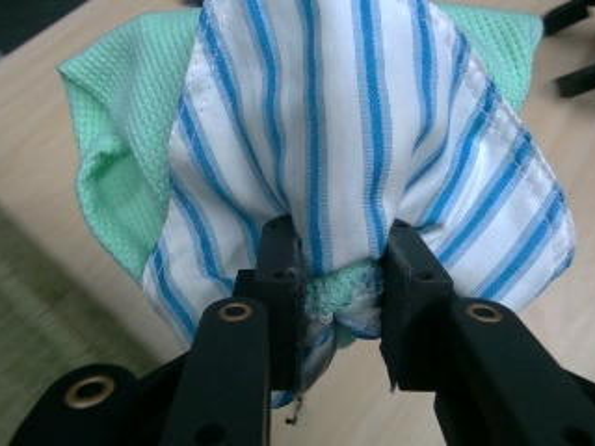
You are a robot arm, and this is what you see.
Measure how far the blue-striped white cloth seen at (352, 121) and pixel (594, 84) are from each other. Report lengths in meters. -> 0.368 m.
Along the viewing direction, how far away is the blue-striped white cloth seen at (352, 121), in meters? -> 0.082 m.
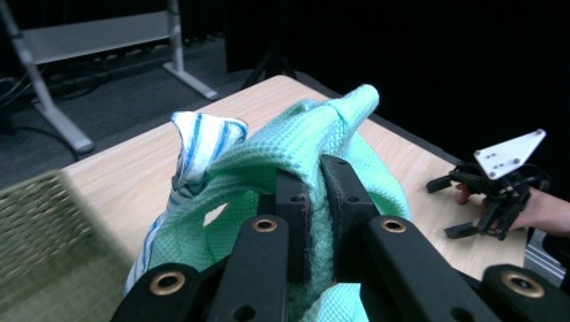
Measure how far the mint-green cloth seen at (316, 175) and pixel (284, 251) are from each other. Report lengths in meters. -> 0.038 m.
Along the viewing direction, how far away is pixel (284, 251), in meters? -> 0.062 m.
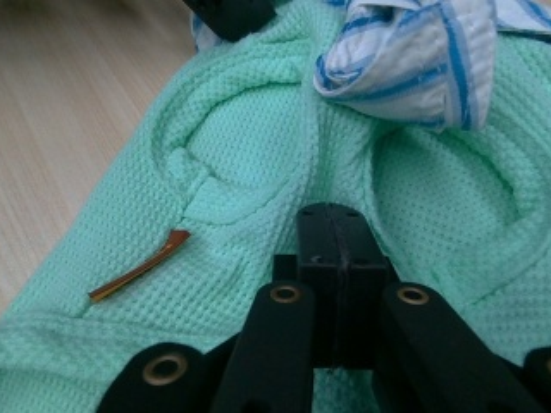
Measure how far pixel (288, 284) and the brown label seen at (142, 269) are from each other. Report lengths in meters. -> 0.044 m.
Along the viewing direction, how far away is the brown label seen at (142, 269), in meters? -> 0.095 m.
